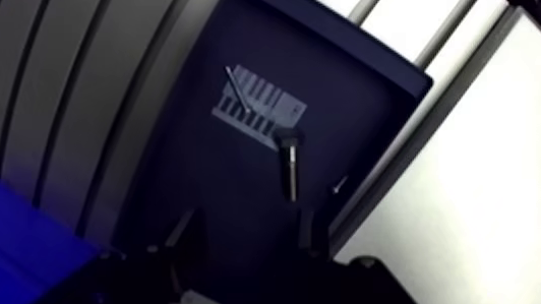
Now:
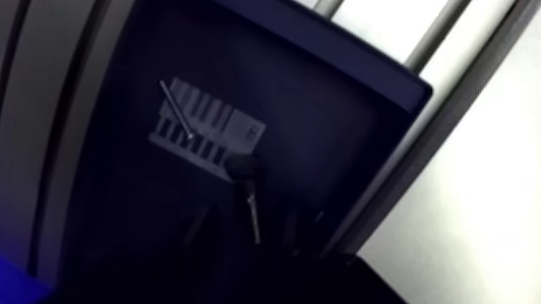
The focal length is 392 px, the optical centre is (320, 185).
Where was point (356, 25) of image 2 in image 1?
[378, 33]
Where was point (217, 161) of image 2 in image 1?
[265, 132]
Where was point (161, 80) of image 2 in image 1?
[227, 66]
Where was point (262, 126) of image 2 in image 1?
[304, 106]
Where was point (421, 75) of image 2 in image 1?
[426, 71]
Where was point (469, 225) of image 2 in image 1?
[462, 193]
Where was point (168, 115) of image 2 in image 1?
[229, 94]
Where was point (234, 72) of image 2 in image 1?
[285, 63]
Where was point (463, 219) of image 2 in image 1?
[457, 187]
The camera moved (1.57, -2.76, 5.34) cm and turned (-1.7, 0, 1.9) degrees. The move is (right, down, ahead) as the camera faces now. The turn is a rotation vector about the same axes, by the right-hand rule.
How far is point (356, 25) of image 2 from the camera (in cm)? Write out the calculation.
Match in image 1: (378, 33)
Lens distortion: too large to triangulate
Depth ≈ 16.8 cm
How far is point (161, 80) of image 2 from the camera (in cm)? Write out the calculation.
Match in image 1: (227, 66)
Lens distortion: too large to triangulate
Depth ≈ 16.7 cm
